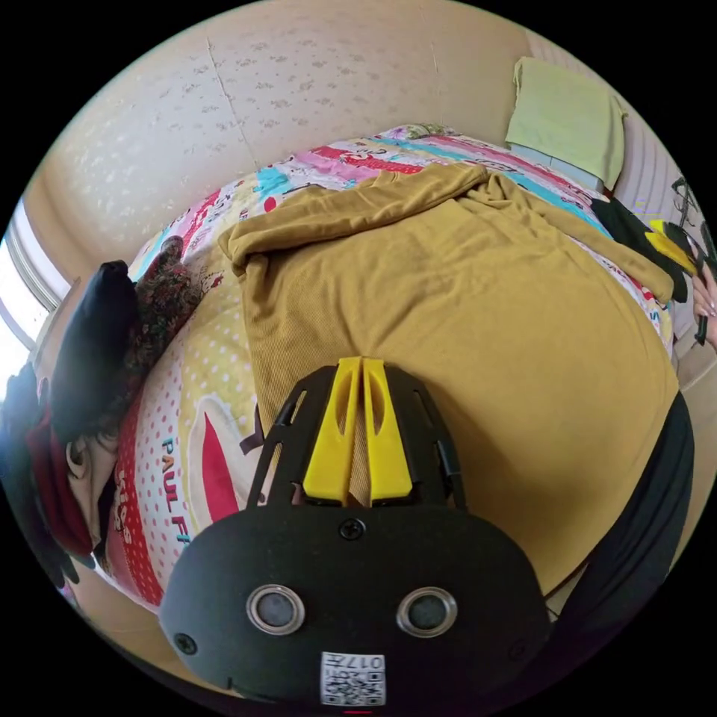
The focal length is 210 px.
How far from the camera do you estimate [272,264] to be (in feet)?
0.79

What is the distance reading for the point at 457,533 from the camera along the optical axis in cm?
4.3

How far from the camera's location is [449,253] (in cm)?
21.3

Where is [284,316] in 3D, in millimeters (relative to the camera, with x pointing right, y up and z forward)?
(-72, 45, 186)

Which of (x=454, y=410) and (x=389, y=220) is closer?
(x=454, y=410)

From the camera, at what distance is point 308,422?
0.272ft

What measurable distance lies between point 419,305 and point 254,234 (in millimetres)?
229

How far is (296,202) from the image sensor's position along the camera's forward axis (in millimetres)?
312

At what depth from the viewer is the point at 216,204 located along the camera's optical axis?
0.59 metres

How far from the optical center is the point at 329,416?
0.09 m

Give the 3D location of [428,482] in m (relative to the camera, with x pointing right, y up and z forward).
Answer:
(0.022, -0.039, 0.062)

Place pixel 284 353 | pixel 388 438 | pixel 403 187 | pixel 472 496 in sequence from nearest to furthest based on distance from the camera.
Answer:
pixel 388 438, pixel 472 496, pixel 284 353, pixel 403 187

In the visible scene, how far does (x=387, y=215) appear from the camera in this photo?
0.857ft

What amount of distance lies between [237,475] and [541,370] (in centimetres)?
24.6

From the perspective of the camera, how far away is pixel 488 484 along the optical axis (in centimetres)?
10.3

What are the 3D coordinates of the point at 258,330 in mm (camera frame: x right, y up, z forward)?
(-95, 32, 179)

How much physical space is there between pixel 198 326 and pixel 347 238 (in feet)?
0.74

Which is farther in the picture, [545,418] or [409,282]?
[409,282]

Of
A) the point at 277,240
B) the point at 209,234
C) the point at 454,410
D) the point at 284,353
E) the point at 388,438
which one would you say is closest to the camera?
the point at 388,438

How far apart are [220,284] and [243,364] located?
0.17 m

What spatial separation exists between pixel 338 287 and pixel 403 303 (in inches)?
2.60

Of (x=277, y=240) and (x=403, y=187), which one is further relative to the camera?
(x=403, y=187)

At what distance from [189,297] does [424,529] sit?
0.35 meters
